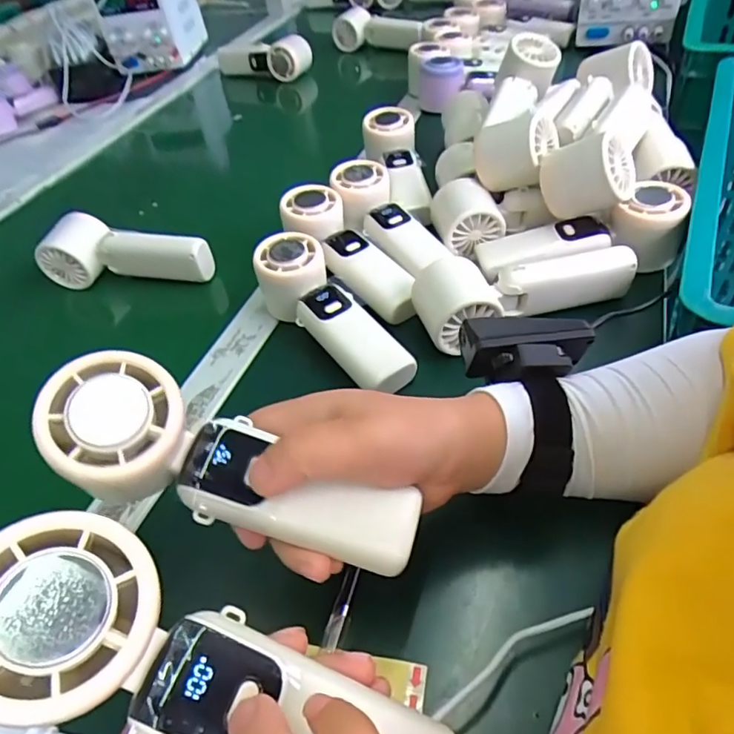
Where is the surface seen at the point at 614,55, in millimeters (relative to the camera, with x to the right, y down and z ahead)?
(238, -300, 521)

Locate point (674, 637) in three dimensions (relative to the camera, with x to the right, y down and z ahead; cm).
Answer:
(9.7, 8.5, 17.1)

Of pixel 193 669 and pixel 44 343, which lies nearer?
pixel 193 669

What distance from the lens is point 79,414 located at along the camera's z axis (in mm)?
214

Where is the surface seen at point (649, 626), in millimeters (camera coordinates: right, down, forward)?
(93, 86, 179)

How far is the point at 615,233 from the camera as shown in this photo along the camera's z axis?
43.5 cm

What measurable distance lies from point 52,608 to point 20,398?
4.357ft

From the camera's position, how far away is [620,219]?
0.422 metres

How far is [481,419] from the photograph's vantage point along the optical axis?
0.263 meters

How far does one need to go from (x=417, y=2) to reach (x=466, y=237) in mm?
948

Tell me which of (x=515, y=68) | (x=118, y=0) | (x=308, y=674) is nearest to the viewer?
(x=308, y=674)

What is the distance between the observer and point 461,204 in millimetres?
454

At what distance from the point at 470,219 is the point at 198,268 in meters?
0.250

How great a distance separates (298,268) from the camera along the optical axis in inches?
16.58

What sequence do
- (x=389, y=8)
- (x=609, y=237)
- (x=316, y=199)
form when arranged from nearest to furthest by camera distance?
1. (x=609, y=237)
2. (x=316, y=199)
3. (x=389, y=8)

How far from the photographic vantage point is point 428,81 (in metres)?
0.706

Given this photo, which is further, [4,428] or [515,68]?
[4,428]

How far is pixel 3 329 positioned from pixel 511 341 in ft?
4.379

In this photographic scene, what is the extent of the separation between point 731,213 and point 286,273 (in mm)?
615

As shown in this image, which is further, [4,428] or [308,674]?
[4,428]

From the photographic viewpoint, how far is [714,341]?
310 mm

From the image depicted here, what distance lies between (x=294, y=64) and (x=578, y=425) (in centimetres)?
81.6

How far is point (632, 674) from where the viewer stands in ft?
0.570
